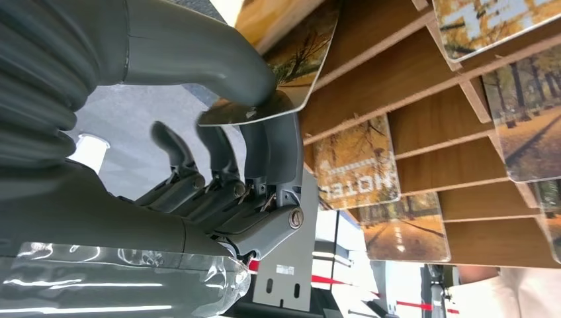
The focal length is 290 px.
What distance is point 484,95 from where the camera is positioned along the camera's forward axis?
0.12 meters

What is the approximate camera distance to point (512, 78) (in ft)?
0.35

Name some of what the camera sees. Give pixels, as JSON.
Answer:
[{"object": "autumn-picture card", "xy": [296, 61]}]

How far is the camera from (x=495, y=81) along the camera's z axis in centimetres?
11.1

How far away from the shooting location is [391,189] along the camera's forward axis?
14.7cm
